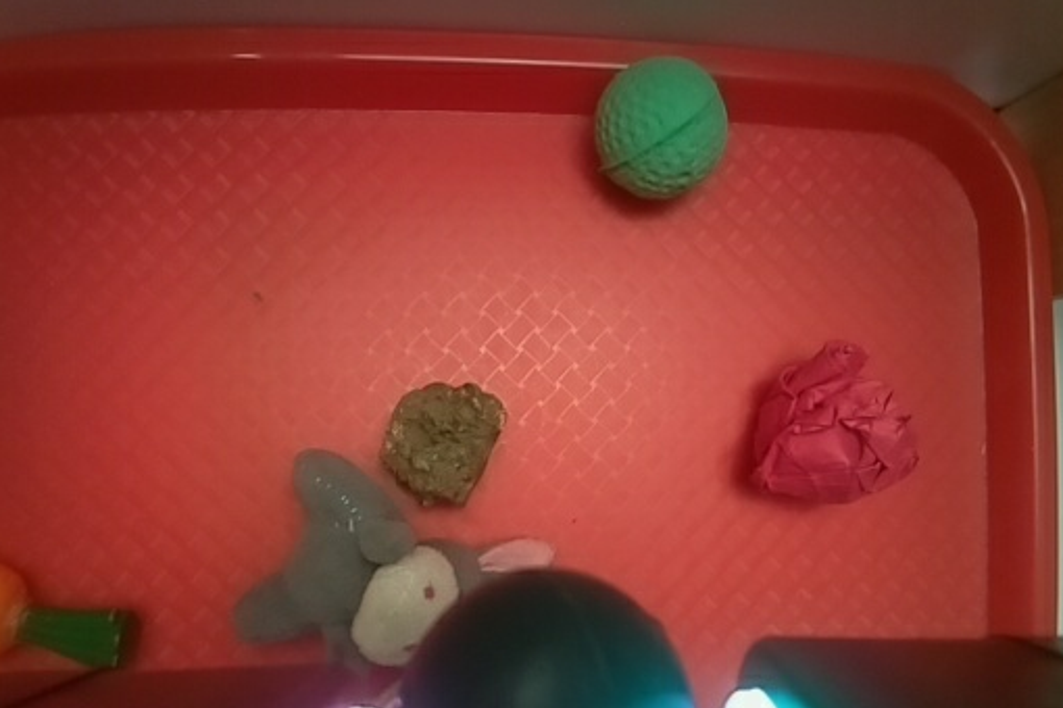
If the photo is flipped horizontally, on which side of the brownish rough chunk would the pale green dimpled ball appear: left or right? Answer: Left.
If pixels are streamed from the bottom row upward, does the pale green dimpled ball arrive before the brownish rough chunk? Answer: No.
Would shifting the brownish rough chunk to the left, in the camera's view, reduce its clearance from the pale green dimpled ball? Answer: No.
